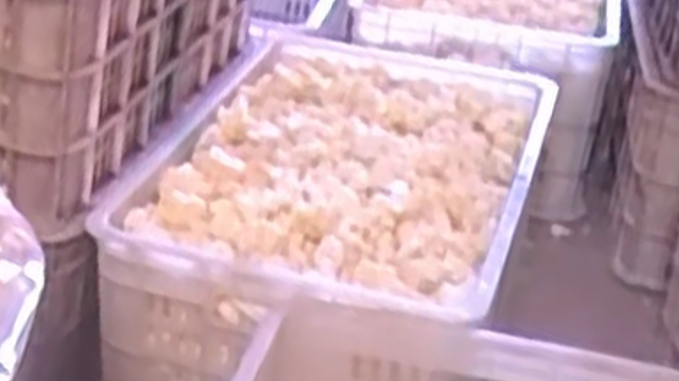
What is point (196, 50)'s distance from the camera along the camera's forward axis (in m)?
1.301

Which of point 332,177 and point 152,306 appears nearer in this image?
point 152,306

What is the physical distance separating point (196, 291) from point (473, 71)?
537mm

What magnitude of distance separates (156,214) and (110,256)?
6.7 cm

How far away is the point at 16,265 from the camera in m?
0.754

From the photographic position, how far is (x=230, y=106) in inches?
51.93

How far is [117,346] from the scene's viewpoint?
1141 millimetres

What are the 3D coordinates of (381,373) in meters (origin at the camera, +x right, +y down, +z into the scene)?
(0.036, 0.156, 1.022)

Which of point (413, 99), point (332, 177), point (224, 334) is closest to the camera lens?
point (224, 334)

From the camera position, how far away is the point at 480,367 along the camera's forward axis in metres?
0.990

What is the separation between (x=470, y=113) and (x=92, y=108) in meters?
0.504

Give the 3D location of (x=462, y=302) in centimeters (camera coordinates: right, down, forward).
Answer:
(10.5, 9.6, 102.7)

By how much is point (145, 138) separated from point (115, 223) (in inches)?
5.82

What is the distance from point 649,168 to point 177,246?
2.310 ft

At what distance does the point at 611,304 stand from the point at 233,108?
60.9 cm

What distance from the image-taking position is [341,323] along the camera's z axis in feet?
3.327

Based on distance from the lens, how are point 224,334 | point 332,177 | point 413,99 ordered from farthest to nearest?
point 413,99
point 332,177
point 224,334

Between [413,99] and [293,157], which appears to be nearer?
[293,157]

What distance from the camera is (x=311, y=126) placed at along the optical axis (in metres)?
1.280

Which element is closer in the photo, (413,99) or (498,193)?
(498,193)

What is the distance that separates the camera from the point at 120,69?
3.513 feet

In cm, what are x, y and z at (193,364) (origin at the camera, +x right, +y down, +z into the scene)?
(-13.6, 16.1, 109.9)

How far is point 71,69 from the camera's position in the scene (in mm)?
986
